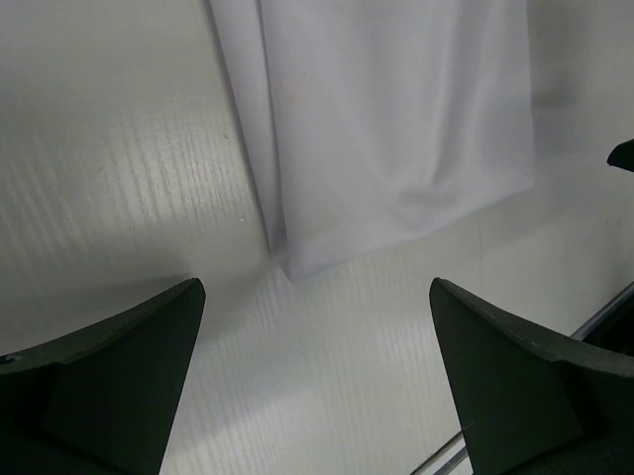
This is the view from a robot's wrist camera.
1. Point (433, 232) vs point (89, 192), which is nearer the lens?
[A] point (433, 232)
[B] point (89, 192)
B
2. Which is nearer to us in this shot, point (240, 458) or point (521, 412)?
[A] point (521, 412)
[B] point (240, 458)
A
3. What distance separates point (80, 363) from the camera?
[A] 125mm
[B] 27mm
[C] 75mm
[D] 45mm
C
4. depth from camera for point (556, 218)
[A] 535mm
[B] 298mm
[C] 962mm
[D] 166mm
B
5. What's the distance to point (465, 57) from the camera position?
[A] 456mm
[B] 215mm
B
6. Point (89, 192) to point (521, 412), how far?
[A] 137mm
[B] 382mm
[C] 228mm
A
7. How far apart are point (80, 363) and point (465, 57) in real space, point to point?
[A] 126mm
[B] 228mm
[C] 69mm
B
